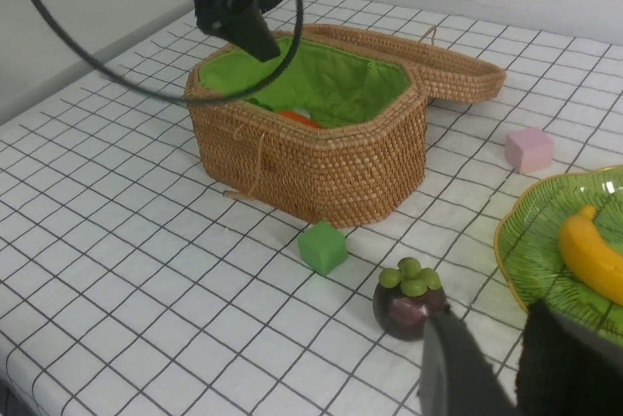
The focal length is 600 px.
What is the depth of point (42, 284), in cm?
67.3
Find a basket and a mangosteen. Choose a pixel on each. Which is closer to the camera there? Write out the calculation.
Basket: pixel (337, 175), depth ≈ 59.4 cm
Mangosteen: pixel (411, 299), depth ≈ 50.4 cm
Depths: 50.4 < 59.4
Closer to the camera: mangosteen
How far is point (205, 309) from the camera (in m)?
0.602
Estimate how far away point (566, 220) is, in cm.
57.1
